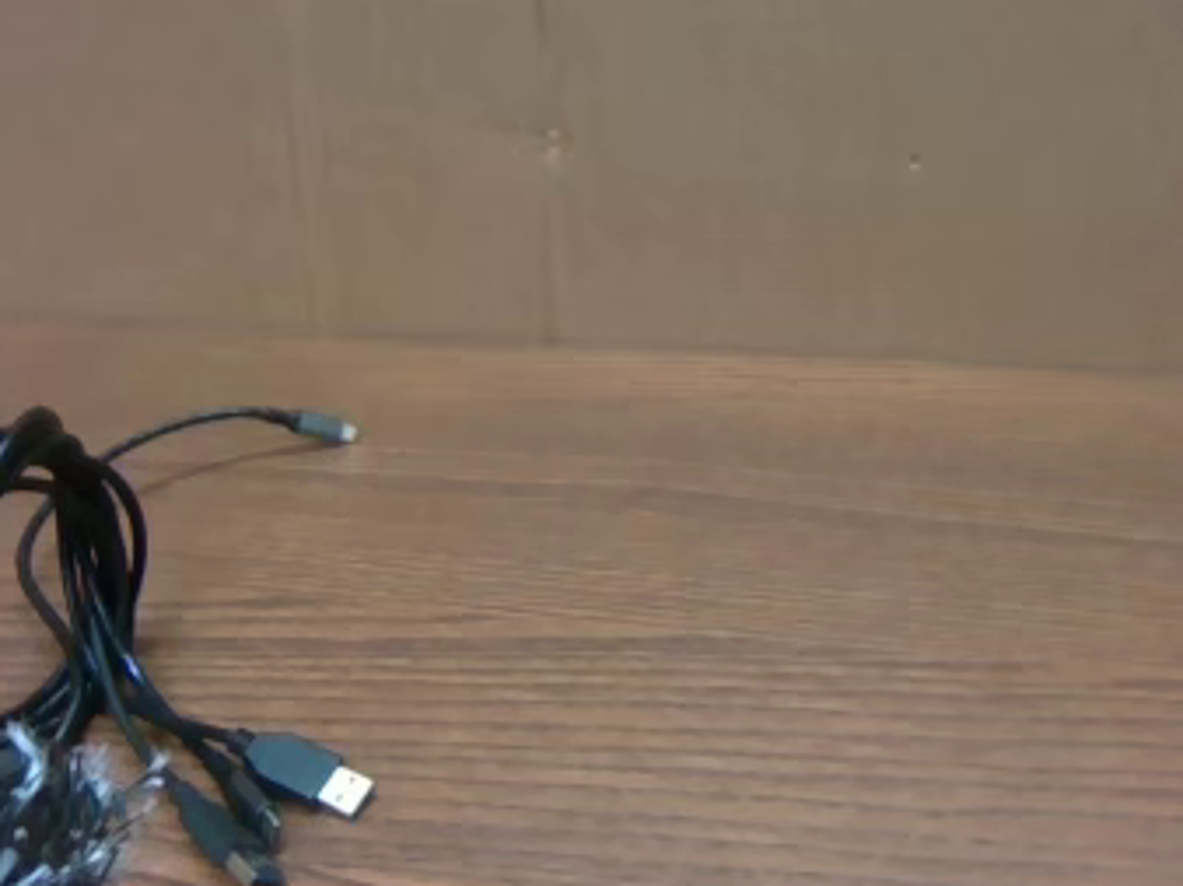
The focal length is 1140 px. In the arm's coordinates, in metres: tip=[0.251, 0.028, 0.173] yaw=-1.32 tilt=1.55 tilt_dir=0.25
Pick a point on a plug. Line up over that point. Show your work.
Plug: pixel (302, 772)
Spot straight below the gripper: below the picture
Error right in the picture ~ -0.115 m
Error up in the picture ~ 0.185 m
Picture right, in the arm's axes = (cos(yaw), sin(yaw)) = (cos(-1.32), sin(-1.32)) = (0.248, -0.969)
Picture up, in the arm's axes = (-sin(yaw), cos(yaw)) = (0.969, 0.248)
Move = error right * picture right + error up * picture up = -0.115 * (0.248, -0.969) + 0.185 * (0.969, 0.248) = (0.151, 0.157) m
Goal = tip + move = (0.251, 0.028) + (0.151, 0.157) = (0.402, 0.185) m
Length of the move = sqrt(0.151**2 + 0.157**2) = 0.218 m
Lined up already (within 0.02 m)? 0.218 >= 0.02, so no
